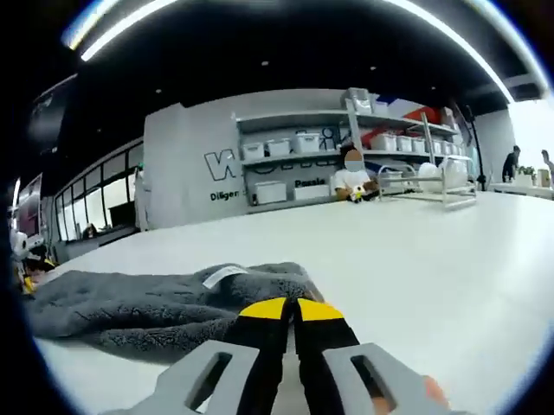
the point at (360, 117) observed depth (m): 2.17
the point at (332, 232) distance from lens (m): 0.43
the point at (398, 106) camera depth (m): 2.76
